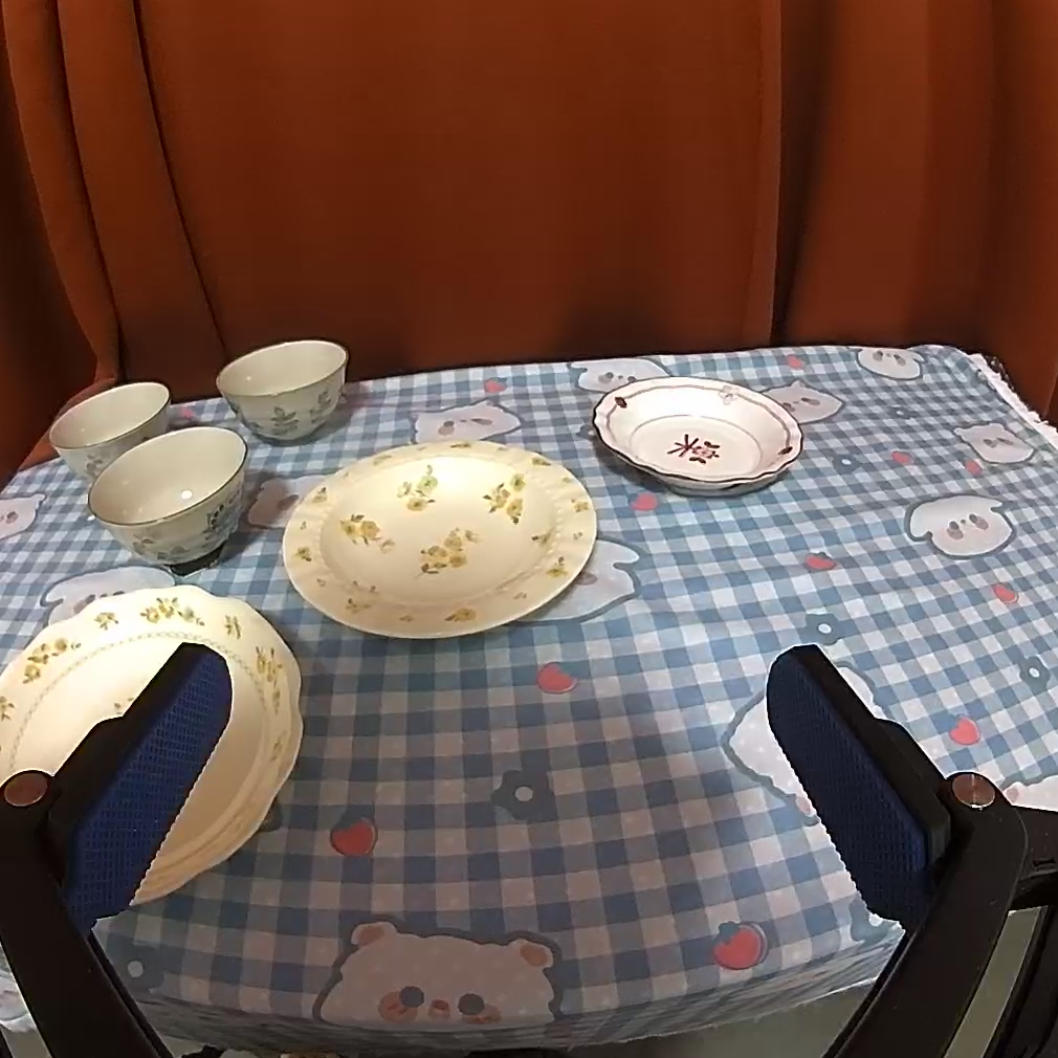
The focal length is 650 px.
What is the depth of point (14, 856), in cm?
4.9
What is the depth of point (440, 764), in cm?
29.9
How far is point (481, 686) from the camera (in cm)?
33.9
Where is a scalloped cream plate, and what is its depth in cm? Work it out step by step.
Position in the image: (430, 541)
Opposite edges: (283, 556), (595, 524)
Size in pixels = sqrt((595 - 283)^2 + (556 - 524)^2) = 314 px
True size: about 19.8 cm
Depth = focal length * true size / size in pixels = 650 * 19.8 / 314 = 41.0 cm
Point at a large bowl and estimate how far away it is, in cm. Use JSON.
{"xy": [145, 483], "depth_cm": 44.1}
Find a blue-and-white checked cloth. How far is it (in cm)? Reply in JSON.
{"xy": [662, 881], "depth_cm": 23.6}
